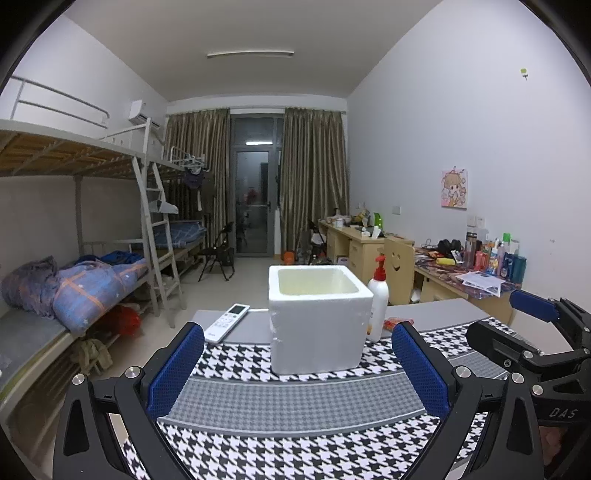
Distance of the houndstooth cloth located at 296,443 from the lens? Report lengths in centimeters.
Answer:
23.1 centimeters
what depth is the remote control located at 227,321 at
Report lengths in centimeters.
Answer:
51.8 centimeters
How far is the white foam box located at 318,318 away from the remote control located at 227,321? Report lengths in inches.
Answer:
10.6 inches
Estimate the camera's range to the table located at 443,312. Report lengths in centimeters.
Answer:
59.3 centimeters
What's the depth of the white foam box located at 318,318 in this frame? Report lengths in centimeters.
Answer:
35.0 centimeters
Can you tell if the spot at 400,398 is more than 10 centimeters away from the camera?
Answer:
Yes
